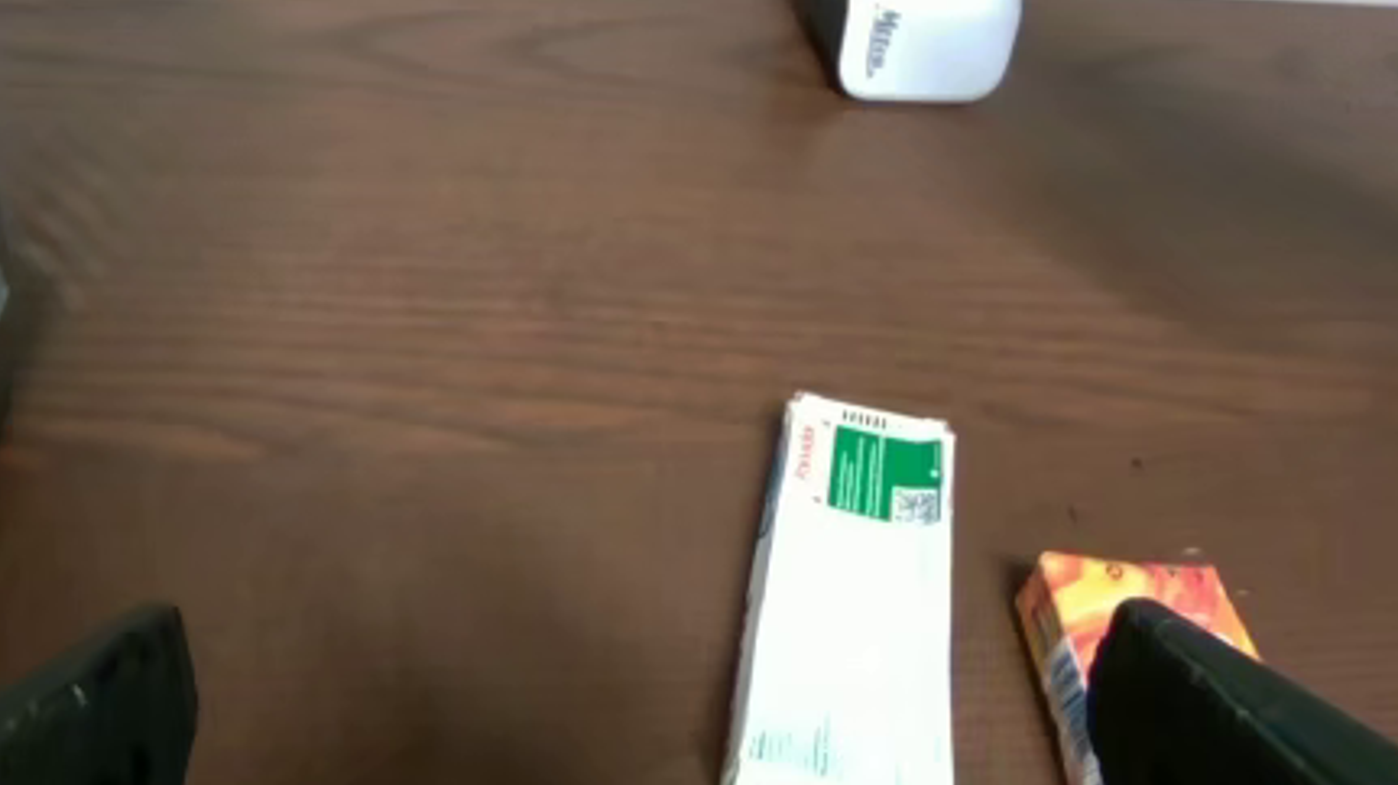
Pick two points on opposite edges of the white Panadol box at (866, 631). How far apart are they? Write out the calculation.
Actual size ≈ 5.2 cm
Edge pixels: (751, 616), (947, 643)
Size in the image = sqrt((947 - 751)^2 + (643 - 616)^2) = 198 px
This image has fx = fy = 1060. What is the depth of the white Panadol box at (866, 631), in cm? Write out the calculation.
Depth = focal length * actual size / size in the image = 1060 * 5.2 / 198 = 27.8 cm
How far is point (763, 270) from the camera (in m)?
0.41
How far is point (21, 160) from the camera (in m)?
0.41
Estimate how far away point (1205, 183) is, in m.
0.50
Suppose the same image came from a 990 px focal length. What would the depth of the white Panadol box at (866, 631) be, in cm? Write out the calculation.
Depth = focal length * actual size / size in the image = 990 * 5.2 / 198 = 26.0 cm
